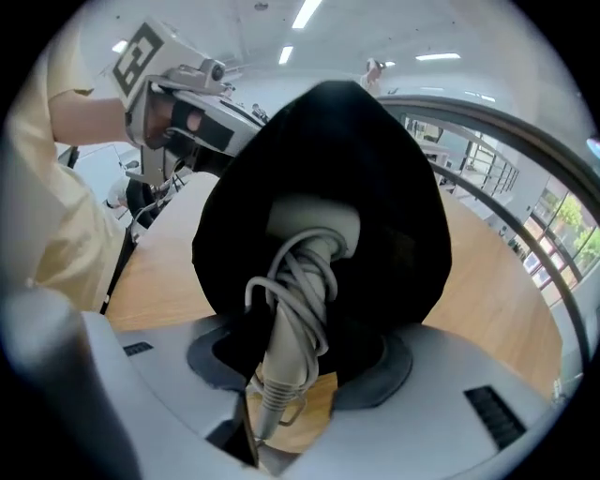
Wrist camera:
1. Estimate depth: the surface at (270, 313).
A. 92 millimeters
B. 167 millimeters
A
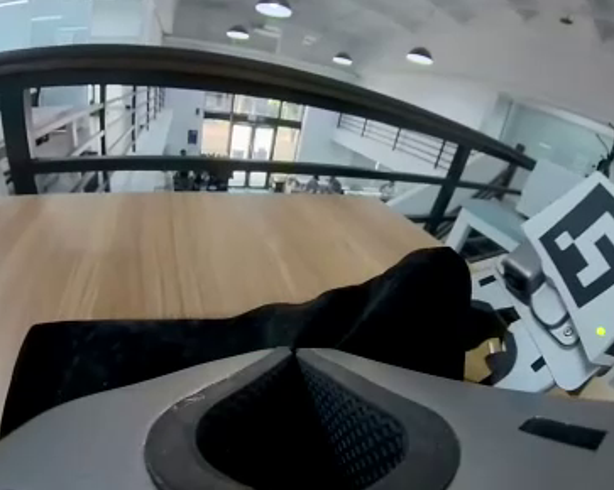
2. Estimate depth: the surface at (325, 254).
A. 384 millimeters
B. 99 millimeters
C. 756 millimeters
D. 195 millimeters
A
